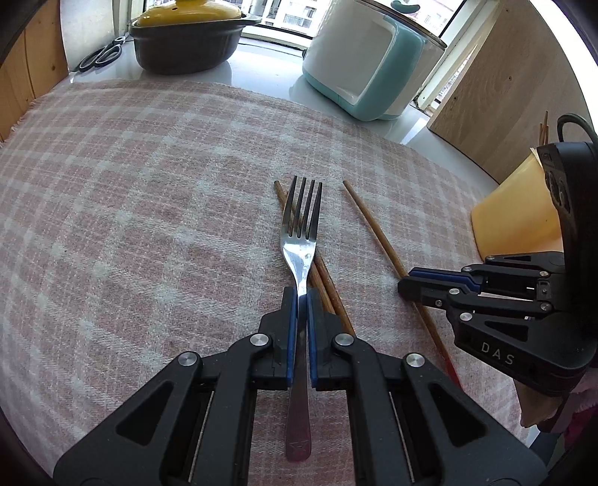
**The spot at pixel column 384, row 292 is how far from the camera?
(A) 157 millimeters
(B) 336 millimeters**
(A)

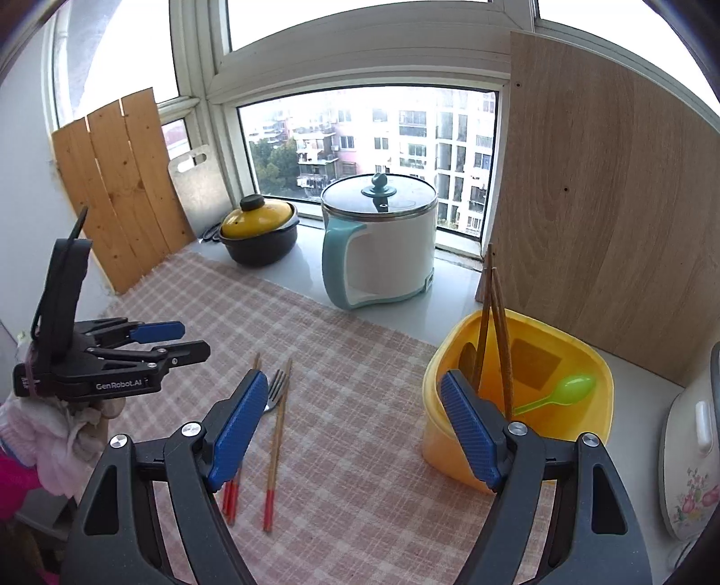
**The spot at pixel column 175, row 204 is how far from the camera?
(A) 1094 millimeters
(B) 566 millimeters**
(B)

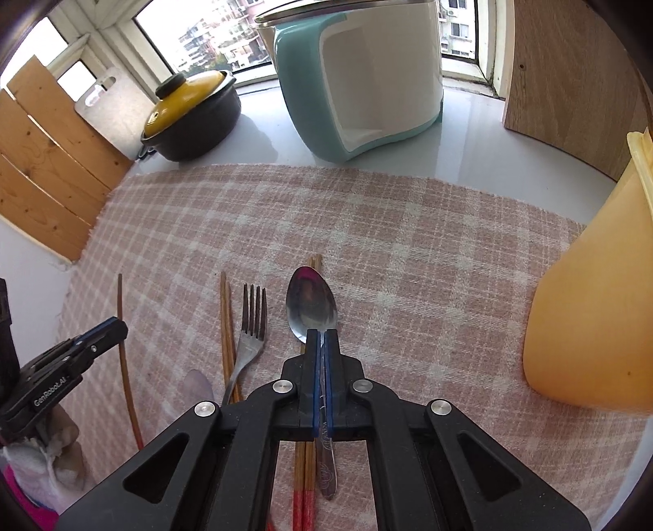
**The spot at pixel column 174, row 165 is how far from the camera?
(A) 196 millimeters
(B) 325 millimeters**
(B)

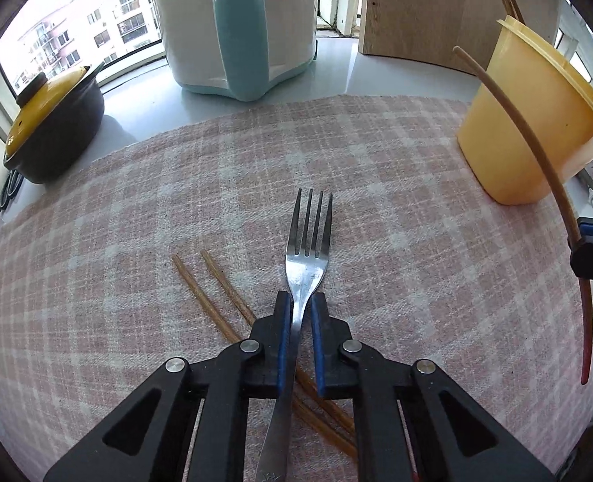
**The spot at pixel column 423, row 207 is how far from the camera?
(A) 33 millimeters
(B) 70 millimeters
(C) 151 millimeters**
(C)

